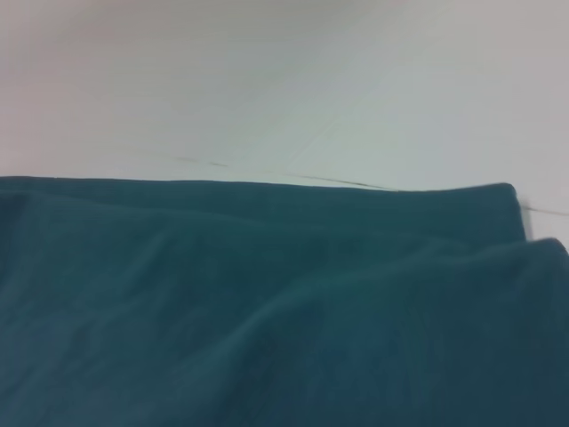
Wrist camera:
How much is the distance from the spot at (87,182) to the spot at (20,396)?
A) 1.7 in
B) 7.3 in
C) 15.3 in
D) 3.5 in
B
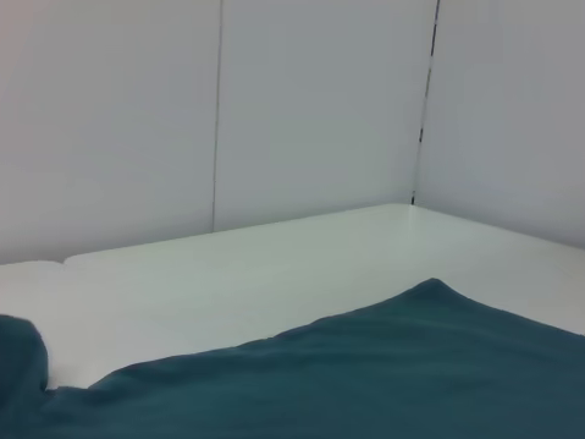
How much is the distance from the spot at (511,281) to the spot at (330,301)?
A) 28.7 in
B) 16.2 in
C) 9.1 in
C
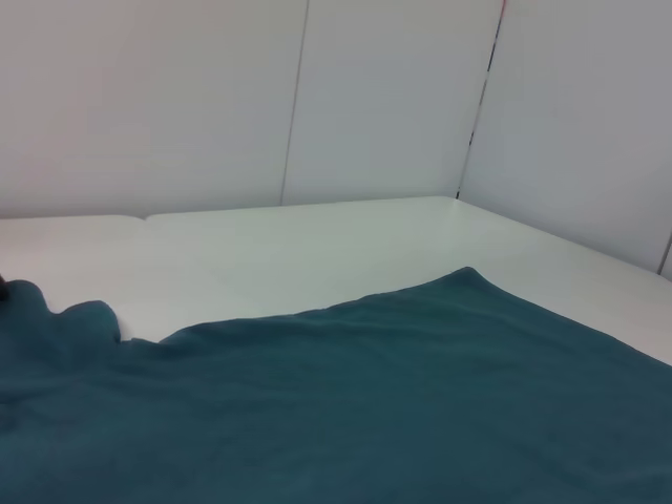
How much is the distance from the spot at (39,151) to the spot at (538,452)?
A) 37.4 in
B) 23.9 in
B
